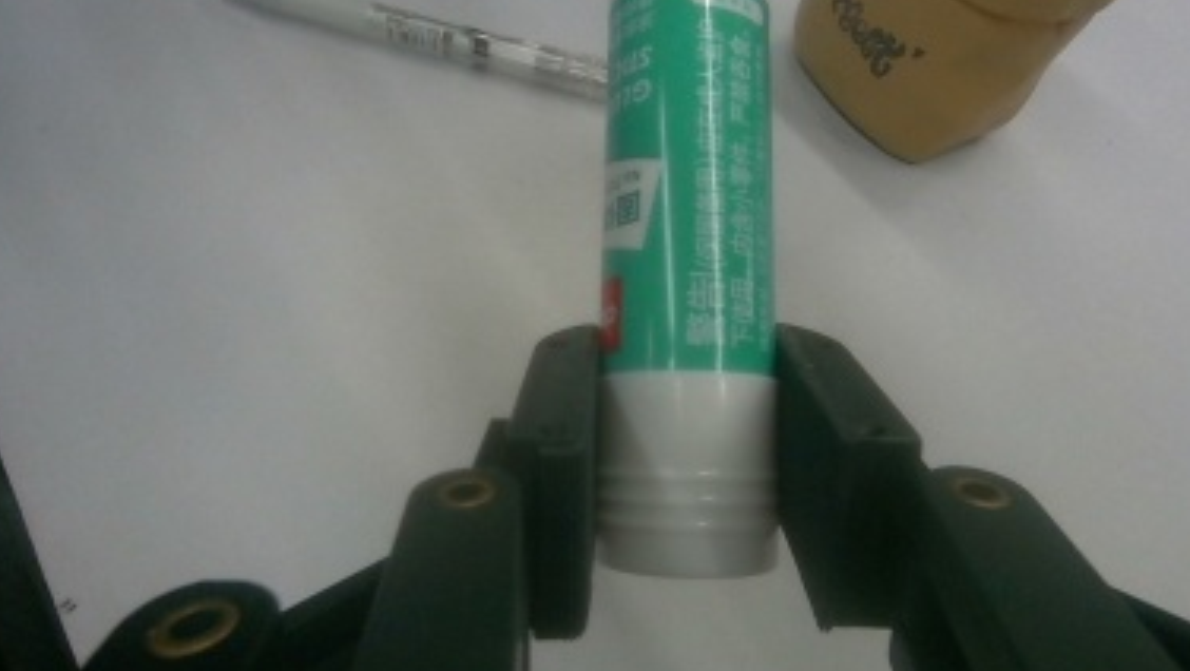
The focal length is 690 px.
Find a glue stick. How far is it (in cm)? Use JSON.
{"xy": [685, 292], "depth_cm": 7.7}
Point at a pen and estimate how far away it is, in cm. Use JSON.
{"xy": [564, 71], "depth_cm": 23.1}
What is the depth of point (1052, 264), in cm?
22.6
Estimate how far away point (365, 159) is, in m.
0.208
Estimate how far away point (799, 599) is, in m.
0.161
